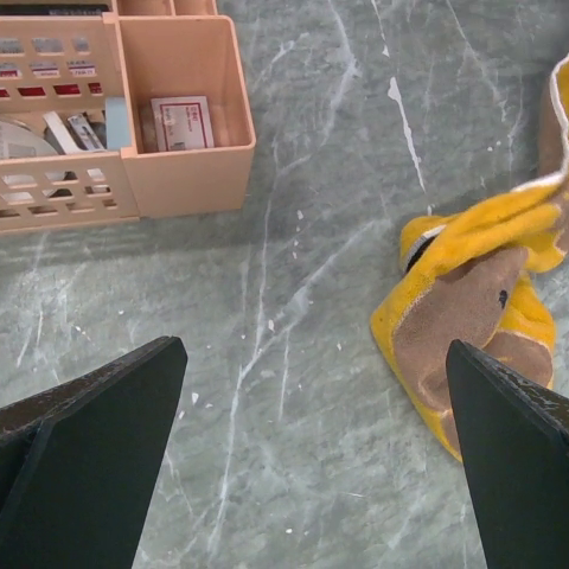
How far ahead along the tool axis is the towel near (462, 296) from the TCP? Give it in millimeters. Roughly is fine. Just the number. 119
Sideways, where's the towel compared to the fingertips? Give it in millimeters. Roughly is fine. 86 to the right
